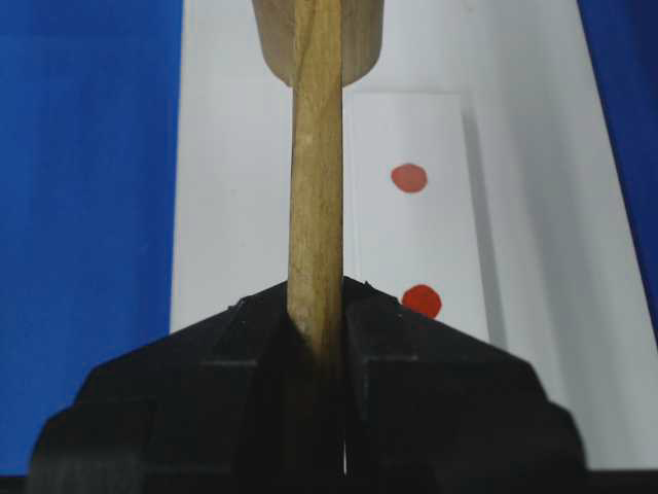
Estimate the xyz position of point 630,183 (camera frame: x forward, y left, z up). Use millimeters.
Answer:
(363, -166, 40)

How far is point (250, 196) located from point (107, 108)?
9.5 cm

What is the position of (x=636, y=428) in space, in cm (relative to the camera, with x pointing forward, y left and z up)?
(31.3, -14.6, -8.1)

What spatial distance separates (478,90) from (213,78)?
0.150 meters

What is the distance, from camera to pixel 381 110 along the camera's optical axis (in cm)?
35.6

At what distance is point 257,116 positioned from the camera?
0.368 meters

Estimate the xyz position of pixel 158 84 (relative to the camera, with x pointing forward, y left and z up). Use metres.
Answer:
(0.373, 0.093, 0.096)

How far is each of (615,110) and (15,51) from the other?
338 millimetres

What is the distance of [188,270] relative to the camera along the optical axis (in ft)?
1.100

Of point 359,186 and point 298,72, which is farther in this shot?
point 359,186

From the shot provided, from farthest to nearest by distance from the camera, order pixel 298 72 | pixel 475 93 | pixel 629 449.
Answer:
1. pixel 475 93
2. pixel 629 449
3. pixel 298 72

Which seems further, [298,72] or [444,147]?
[444,147]

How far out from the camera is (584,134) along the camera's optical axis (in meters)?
0.370

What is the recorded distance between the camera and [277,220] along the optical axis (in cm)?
34.6

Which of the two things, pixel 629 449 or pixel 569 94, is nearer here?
pixel 629 449

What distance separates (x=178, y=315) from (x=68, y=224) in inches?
3.04

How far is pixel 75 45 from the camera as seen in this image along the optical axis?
379mm

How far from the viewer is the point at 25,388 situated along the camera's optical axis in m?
0.313

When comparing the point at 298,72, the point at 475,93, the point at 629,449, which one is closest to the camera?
the point at 298,72

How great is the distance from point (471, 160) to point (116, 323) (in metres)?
0.203

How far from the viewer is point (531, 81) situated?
1.250 feet

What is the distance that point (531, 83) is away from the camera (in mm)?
380

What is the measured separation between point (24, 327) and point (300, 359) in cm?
24.4
